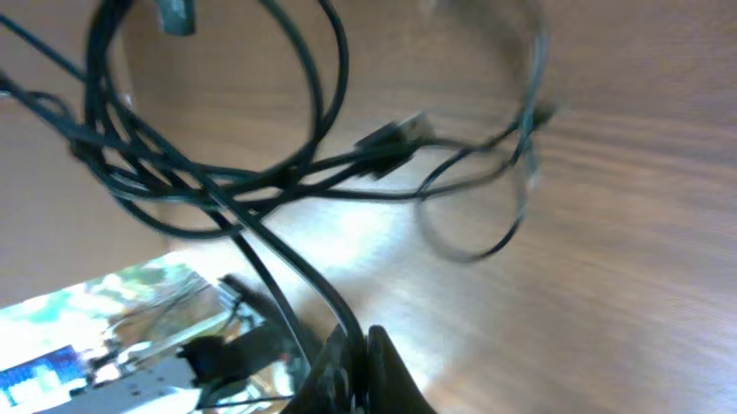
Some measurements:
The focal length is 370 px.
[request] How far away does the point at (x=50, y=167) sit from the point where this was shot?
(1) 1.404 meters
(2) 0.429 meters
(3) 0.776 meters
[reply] 3
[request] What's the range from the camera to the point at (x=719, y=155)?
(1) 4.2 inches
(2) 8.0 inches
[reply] 2
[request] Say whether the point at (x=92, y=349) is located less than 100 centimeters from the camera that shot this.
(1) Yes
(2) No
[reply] 2
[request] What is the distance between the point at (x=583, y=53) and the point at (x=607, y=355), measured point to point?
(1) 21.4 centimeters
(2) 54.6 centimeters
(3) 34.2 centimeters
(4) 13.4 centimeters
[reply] 1
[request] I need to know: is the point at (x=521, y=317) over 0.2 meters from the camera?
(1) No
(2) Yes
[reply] 2
